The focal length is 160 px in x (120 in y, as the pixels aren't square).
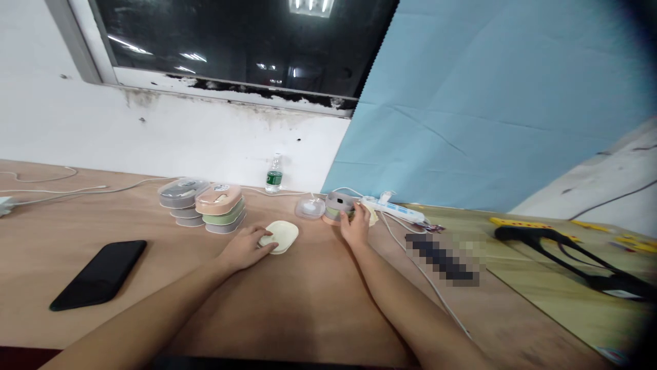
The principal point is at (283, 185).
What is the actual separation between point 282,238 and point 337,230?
19.1 centimetres

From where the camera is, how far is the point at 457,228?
0.610 m

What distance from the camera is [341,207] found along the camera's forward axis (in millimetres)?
501

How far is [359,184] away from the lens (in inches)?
28.95

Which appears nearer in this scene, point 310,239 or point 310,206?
point 310,239

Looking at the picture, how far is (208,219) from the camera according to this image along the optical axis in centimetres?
44.2

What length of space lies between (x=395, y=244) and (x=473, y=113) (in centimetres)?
62.4

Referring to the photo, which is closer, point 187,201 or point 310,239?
point 187,201

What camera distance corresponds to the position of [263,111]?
551 mm

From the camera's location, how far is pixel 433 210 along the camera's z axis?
0.764m

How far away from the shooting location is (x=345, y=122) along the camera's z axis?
570mm

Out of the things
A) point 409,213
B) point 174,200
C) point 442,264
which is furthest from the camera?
point 409,213

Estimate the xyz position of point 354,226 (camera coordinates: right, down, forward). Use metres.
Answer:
(0.194, 0.148, 0.444)

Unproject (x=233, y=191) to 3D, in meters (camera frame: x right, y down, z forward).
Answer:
(-0.143, 0.021, 0.465)

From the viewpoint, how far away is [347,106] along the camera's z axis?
0.567 meters

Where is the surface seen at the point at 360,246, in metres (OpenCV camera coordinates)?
(0.193, 0.202, 0.410)

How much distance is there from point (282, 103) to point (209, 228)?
1.947 feet

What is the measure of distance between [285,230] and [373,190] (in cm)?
52.3

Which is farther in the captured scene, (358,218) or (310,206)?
(310,206)

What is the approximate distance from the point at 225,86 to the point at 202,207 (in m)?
0.527

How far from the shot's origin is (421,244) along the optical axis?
49.8cm

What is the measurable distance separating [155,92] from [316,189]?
0.756m

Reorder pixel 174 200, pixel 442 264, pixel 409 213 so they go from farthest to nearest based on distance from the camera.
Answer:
pixel 409 213 > pixel 442 264 > pixel 174 200
